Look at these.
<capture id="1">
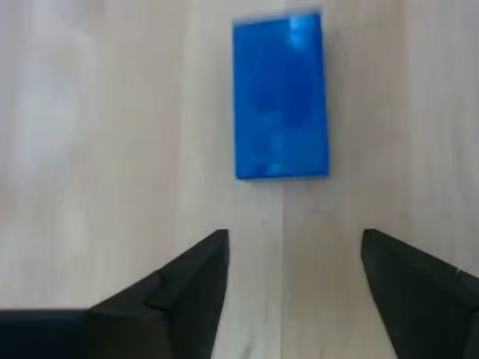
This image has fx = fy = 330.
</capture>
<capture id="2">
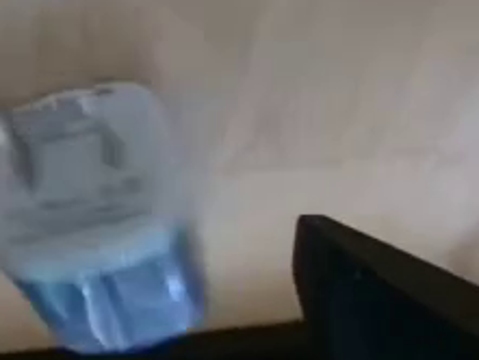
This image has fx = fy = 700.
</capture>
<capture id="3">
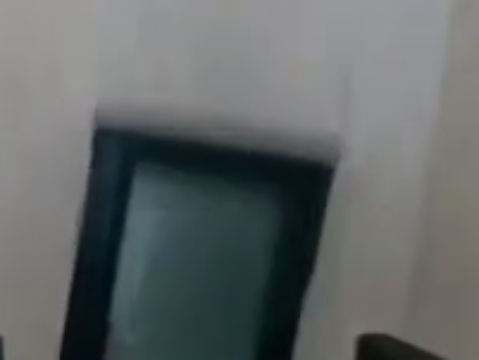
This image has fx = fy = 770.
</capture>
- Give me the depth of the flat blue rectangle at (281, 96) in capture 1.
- 112 mm.
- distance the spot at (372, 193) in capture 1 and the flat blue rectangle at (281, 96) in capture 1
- 48 mm.
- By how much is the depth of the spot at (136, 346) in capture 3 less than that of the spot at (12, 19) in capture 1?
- 80 mm.
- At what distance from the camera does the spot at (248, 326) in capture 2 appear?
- 199 mm.
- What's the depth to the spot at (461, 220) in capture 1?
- 106 mm.
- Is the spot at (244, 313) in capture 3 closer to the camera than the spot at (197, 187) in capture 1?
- Yes.
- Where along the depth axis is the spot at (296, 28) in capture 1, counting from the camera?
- 112 mm.
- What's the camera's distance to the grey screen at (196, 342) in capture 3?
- 107 mm.
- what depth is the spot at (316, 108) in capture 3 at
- 122 mm.
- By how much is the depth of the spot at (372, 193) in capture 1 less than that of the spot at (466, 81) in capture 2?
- 29 mm.
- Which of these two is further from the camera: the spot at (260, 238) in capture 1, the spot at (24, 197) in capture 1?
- The spot at (24, 197) in capture 1.
